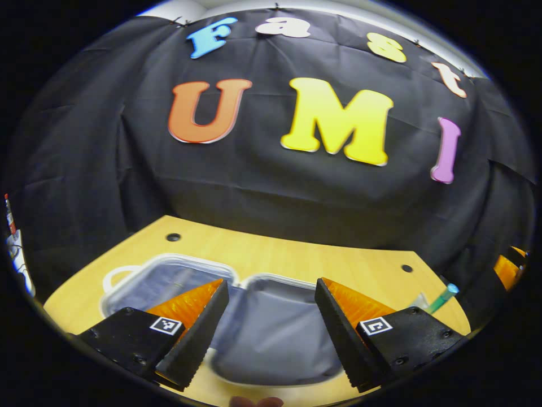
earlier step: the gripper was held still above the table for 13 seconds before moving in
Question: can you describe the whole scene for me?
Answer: a two-fingered gripper with orange inner pads is held over a light wooden table, with a greyish container that has clear edges in front of it. behind the table hangs a black curtain with colorful letters on it, and there's a teal-ended object near the right side of the table. the view is a round fisheye image with dark corners.

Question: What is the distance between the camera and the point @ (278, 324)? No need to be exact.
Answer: About 10 in

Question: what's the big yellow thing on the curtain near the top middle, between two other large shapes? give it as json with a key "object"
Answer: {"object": "letter M"}

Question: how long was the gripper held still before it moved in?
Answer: it was held still for 13 seconds.

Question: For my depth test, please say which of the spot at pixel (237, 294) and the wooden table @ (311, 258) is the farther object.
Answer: The wooden table @ (311, 258)

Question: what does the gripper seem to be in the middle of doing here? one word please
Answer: reaching

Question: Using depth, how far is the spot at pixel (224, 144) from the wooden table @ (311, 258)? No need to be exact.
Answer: About 19 in

